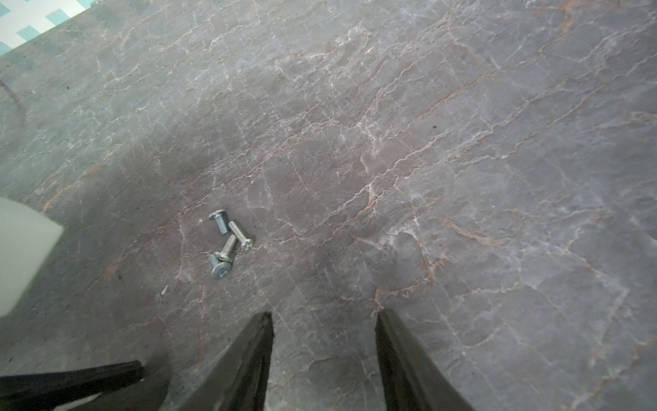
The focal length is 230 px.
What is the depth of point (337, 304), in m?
0.126
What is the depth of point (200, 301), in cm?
14.6
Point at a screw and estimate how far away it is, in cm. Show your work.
Pixel: (236, 228)
Endpoints: (228, 223), (249, 247)
Size in the image = √((249 − 228)² + (247 − 223)²) = 32 px
Physical size ≈ 2.2 cm
Distance = focal length × physical size ÷ size in the image = 230 × 2.2 ÷ 32 = 15.8 cm
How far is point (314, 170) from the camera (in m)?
0.157
